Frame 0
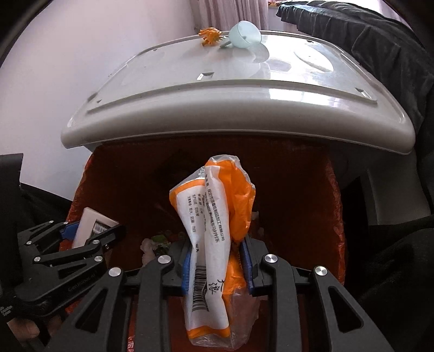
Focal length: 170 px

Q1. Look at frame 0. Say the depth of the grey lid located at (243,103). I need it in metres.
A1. The grey lid located at (243,103) sits about 0.137 meters away.

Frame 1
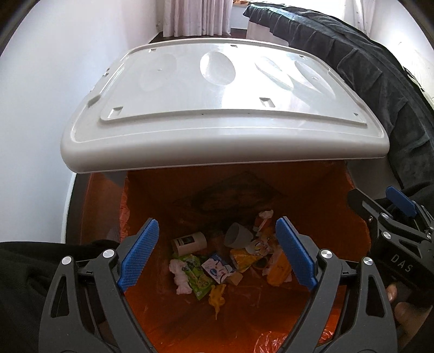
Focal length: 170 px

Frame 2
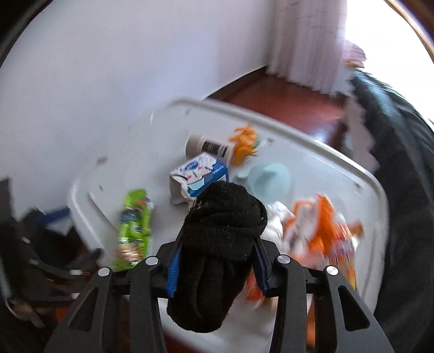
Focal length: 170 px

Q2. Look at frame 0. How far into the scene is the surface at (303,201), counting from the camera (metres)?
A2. Roughly 0.214 meters.

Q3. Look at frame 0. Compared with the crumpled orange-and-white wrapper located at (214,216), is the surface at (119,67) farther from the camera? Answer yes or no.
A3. Yes.

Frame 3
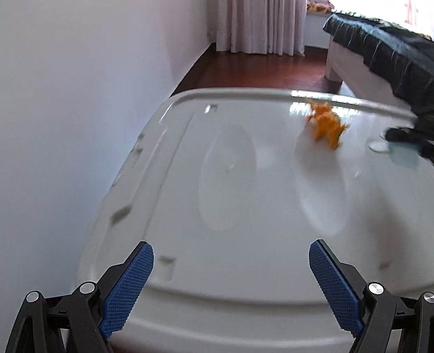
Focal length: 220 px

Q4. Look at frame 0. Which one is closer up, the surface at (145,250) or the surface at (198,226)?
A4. The surface at (198,226) is closer to the camera.

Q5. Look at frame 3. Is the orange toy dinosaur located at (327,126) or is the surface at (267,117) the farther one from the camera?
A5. The farther one is the surface at (267,117).

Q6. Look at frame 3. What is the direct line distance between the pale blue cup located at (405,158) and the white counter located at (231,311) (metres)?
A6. Approximately 0.346 meters.

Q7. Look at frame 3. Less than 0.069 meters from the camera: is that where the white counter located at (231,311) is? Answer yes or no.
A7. No.

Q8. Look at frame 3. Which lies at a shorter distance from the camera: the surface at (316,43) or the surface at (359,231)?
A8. The nearer one is the surface at (359,231).

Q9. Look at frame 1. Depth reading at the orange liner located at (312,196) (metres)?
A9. 0.322 meters from the camera.

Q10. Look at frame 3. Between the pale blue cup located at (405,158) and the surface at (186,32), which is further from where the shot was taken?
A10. The surface at (186,32) is farther.

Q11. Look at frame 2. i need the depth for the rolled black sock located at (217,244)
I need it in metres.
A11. The rolled black sock located at (217,244) sits about 0.091 meters away.

